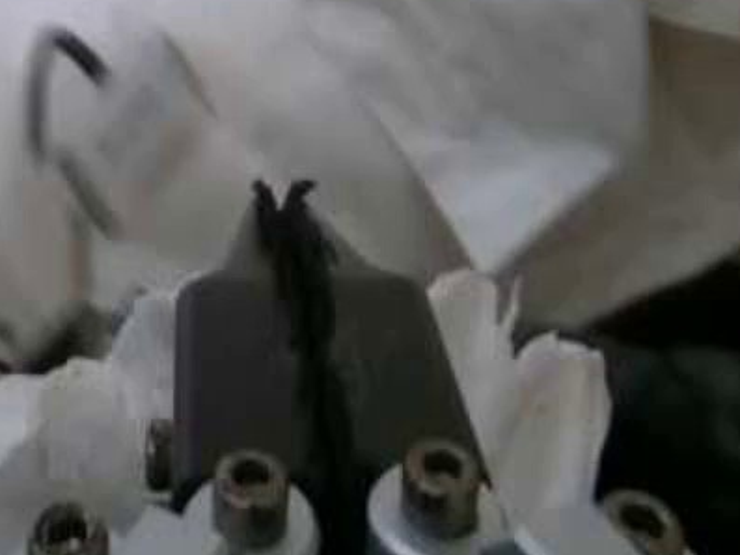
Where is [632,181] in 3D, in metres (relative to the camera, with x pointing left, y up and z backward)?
(-0.135, 0.039, -0.514)

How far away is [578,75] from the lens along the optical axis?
460 millimetres

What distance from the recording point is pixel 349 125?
19.67 inches

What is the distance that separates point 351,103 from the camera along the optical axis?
499 mm

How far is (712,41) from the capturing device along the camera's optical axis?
488 millimetres

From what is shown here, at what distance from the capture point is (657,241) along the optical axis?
538 millimetres

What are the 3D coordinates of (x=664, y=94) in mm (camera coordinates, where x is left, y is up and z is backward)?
(-145, 70, -492)

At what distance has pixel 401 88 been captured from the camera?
494 millimetres

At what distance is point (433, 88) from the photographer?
490mm

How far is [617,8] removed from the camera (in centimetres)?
44.2

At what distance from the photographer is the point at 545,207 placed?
475 millimetres
